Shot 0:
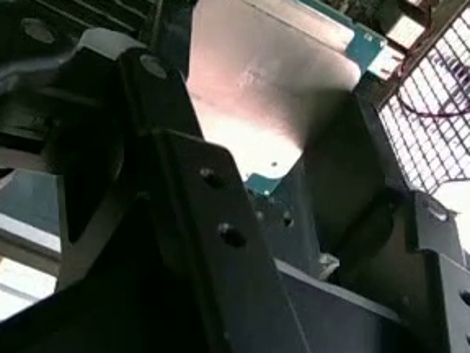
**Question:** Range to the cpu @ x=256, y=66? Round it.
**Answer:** About 14 centimeters.

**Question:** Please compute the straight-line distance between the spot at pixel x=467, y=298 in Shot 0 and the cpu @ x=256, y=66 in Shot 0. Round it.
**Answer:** Looks like 7 centimeters.

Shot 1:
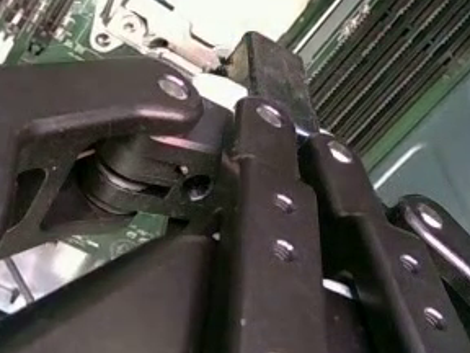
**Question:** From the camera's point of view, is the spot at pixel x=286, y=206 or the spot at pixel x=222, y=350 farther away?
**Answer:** Farther: the spot at pixel x=286, y=206

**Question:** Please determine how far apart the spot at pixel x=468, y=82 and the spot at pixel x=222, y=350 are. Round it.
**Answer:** 20 centimeters or so.

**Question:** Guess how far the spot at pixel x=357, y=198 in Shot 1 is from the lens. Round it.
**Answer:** The camera is 11 centimeters from the spot at pixel x=357, y=198 in Shot 1.

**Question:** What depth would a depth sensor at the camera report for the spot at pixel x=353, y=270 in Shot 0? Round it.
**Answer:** That's 12 centimeters.

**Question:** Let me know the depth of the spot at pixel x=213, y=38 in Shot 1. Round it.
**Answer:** Roughly 22 centimeters.

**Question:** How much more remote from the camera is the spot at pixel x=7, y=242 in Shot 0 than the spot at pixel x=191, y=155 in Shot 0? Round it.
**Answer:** That's about 15 centimeters.

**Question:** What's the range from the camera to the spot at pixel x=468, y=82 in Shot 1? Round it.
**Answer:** It's roughly 24 centimeters from the lens.

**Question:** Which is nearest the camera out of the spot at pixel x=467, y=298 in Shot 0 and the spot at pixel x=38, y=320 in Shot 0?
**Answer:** That's the spot at pixel x=38, y=320 in Shot 0.

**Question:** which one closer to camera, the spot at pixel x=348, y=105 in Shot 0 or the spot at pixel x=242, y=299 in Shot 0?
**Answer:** It looks like the spot at pixel x=242, y=299 in Shot 0 is nearer.

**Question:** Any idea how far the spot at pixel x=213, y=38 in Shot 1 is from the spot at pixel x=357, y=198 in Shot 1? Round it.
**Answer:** They're about 12 centimeters apart.

